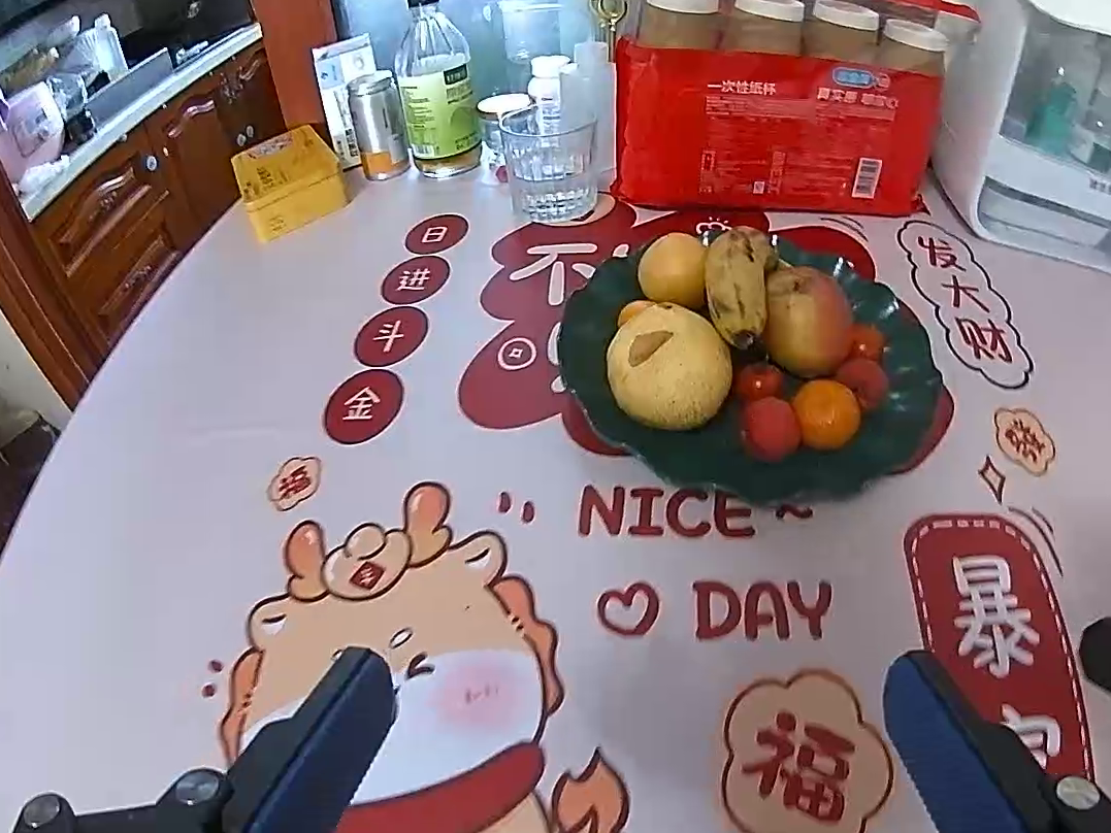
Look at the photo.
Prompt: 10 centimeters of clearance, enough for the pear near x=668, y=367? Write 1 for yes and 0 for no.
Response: 1

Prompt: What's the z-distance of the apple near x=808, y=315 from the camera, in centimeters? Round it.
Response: 34 centimeters.

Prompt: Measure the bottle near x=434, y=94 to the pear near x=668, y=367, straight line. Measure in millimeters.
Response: 397 millimeters.

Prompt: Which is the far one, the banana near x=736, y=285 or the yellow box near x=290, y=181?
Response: The yellow box.

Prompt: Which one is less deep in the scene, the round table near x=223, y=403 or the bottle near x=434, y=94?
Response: The round table.

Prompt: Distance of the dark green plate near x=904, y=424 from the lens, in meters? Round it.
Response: 0.34 meters.

